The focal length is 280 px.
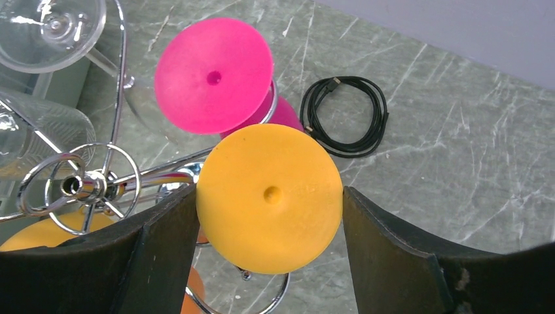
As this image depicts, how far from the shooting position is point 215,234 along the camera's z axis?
0.14 m

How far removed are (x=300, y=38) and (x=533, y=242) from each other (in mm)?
582

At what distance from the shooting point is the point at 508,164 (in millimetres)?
544

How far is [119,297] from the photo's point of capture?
2.85 inches

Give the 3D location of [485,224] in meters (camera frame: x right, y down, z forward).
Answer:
(0.375, 0.128, 0.519)

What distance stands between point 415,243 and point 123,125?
1.751 ft

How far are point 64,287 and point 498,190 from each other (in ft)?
2.16

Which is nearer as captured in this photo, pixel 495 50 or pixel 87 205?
pixel 87 205

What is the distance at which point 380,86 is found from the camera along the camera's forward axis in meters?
0.55

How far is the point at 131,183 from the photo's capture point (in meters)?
0.20

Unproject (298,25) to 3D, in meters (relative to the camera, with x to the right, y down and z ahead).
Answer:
(0.031, -0.256, 0.559)

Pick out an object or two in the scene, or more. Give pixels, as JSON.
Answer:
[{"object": "orange glass", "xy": [265, 164]}]

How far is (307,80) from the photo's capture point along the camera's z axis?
540mm

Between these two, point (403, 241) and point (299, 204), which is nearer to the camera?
point (403, 241)

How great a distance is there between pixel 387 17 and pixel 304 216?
54.0cm

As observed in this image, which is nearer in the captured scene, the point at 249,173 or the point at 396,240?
the point at 396,240

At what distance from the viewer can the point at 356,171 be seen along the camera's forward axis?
1.696 feet

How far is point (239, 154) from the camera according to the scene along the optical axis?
0.487 ft
